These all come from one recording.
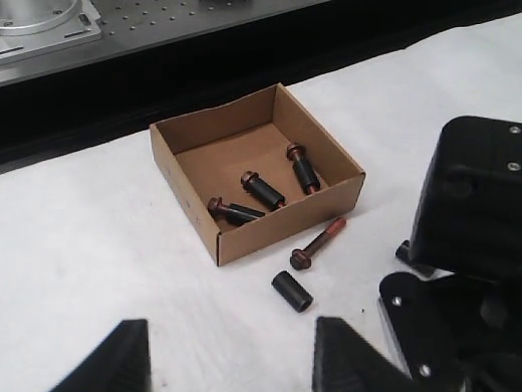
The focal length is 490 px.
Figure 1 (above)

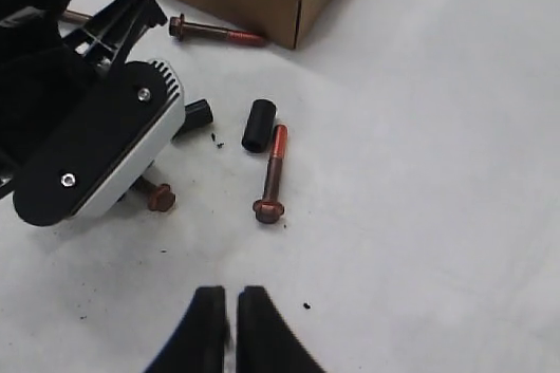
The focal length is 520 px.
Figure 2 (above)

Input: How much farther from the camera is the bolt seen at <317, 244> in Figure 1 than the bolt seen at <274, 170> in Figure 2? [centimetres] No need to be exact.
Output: 10 centimeters
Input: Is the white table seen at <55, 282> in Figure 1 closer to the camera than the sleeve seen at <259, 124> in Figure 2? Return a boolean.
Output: false
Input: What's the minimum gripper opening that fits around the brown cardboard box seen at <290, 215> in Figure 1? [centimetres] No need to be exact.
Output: 16 centimeters
